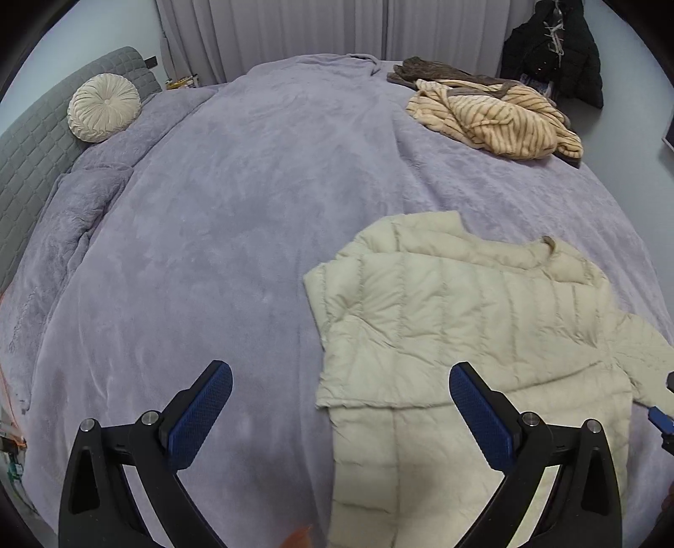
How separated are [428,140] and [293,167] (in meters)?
0.29

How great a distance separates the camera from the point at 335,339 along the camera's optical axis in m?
0.23

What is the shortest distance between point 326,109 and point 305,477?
2.227 ft

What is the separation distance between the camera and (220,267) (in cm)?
30.6

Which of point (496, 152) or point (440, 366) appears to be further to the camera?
point (496, 152)

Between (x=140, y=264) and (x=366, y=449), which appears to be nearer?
(x=366, y=449)

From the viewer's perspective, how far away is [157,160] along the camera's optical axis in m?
0.46

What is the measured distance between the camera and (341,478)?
0.17m

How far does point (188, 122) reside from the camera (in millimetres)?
545

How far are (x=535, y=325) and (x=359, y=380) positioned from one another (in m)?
0.20

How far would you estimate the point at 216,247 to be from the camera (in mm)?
324

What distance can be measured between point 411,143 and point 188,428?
538mm

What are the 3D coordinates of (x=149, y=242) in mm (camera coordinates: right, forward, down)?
(-311, 340, -75)

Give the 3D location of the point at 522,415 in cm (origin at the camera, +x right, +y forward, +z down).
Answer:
(6.1, 6.3, 4.3)

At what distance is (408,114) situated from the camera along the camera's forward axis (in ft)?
1.74

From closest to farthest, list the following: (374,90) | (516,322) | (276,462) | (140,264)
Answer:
1. (276,462)
2. (516,322)
3. (140,264)
4. (374,90)

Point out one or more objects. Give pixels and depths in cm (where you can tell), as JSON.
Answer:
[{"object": "grey headboard", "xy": [30, 152]}, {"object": "jacket", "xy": [464, 321], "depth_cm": 22.5}, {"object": "black coat", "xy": [552, 47]}, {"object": "round cream cushion", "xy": [103, 108]}, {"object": "bedspread", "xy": [211, 253], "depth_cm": 31.9}, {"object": "striped tan garment", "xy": [497, 118], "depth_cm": 40.6}]

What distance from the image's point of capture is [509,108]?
388 mm
